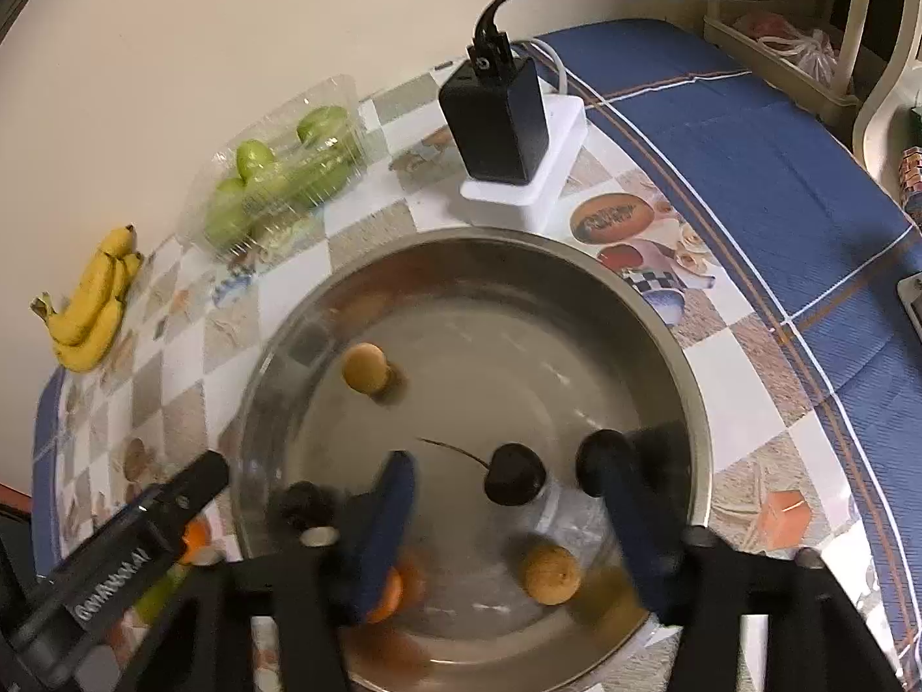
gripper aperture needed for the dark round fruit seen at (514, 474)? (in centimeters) 2.5 centimeters
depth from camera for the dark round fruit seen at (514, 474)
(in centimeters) 16.1 centimeters
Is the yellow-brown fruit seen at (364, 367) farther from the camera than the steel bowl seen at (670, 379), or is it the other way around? The yellow-brown fruit
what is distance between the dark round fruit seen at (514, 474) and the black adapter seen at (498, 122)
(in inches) 6.3 inches
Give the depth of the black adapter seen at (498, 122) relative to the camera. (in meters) 0.166 meters
